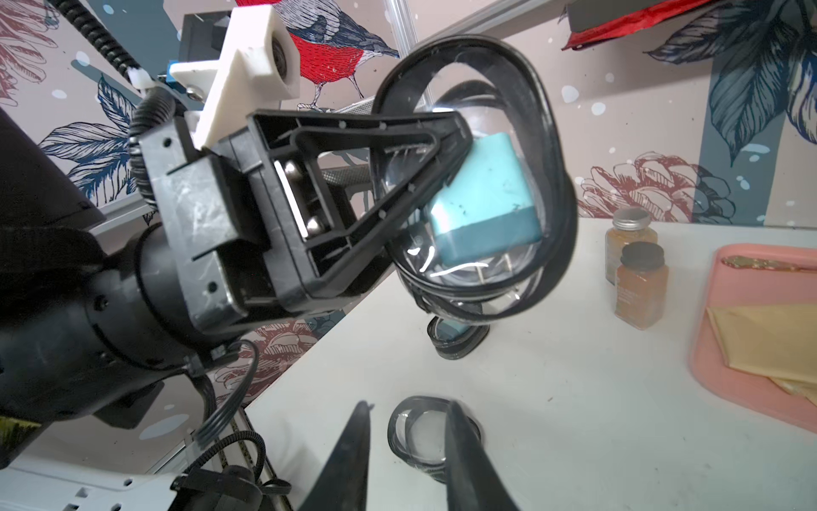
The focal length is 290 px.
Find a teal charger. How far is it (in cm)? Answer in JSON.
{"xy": [484, 201], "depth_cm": 11.0}
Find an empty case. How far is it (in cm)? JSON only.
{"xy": [420, 435], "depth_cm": 38.0}
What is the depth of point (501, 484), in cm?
6.3
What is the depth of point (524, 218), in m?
0.108
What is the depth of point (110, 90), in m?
0.405
